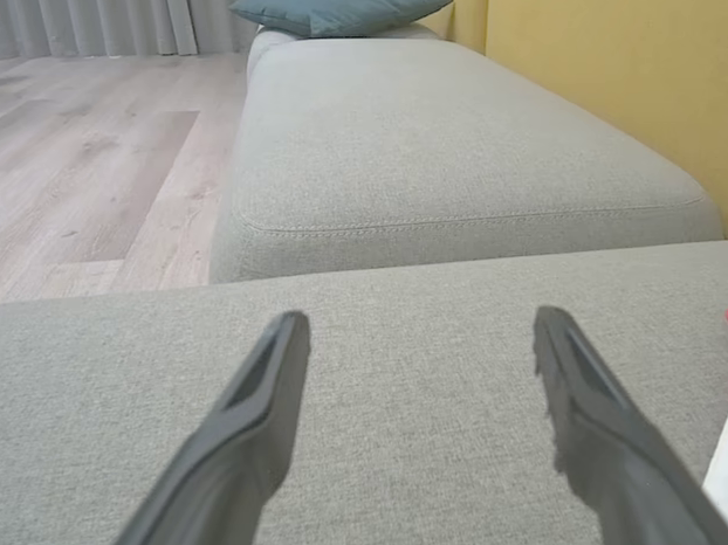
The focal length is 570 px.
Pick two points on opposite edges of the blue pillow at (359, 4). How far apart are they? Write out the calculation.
True size ≈ 63.4 cm
Edge pixels: (233, 4), (447, 4)
Apparent size = 447 - 233 = 214 px
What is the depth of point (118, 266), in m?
1.137
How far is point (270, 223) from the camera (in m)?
0.552
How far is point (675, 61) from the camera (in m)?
0.758
